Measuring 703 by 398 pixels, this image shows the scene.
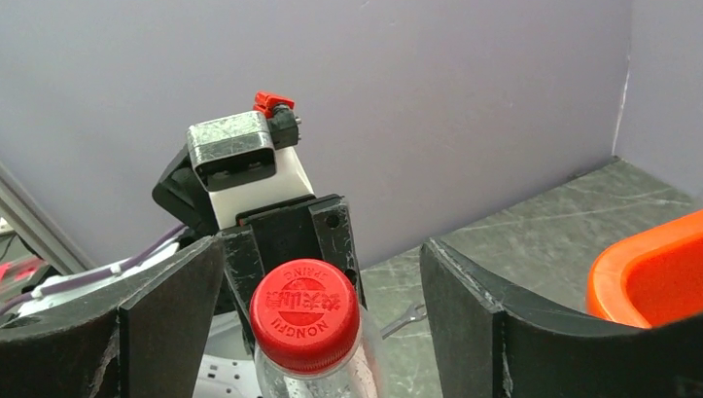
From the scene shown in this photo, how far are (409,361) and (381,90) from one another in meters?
0.423

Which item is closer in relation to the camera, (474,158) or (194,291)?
(194,291)

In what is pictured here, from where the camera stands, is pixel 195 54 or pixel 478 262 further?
pixel 478 262

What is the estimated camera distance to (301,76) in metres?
0.624

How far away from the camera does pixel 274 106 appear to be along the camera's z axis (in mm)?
226

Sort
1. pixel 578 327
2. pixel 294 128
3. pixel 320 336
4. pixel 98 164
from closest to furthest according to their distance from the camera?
pixel 578 327, pixel 320 336, pixel 294 128, pixel 98 164

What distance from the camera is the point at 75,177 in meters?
0.601

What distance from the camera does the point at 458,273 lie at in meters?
0.105

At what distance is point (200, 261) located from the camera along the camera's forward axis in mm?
125

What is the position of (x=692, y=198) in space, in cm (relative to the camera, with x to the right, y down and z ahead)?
(59.5, -0.2, 74.7)

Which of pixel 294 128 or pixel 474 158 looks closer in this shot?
pixel 294 128

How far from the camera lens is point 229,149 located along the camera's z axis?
0.691 ft

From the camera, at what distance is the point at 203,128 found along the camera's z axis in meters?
0.216

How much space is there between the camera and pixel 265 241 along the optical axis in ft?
0.767

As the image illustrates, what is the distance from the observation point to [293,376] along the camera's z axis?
12.1 centimetres

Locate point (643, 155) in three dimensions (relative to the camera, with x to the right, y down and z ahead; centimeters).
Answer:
(56.9, -8.6, 83.3)

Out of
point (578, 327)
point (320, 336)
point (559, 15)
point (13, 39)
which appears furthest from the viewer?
point (559, 15)

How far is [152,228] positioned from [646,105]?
0.905 metres

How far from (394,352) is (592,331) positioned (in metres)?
0.641

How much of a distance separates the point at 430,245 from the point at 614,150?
0.931 meters

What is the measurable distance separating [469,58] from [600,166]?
422 mm

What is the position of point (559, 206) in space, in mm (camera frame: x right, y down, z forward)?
(397, 15, 815)

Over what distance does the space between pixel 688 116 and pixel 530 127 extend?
0.799 ft
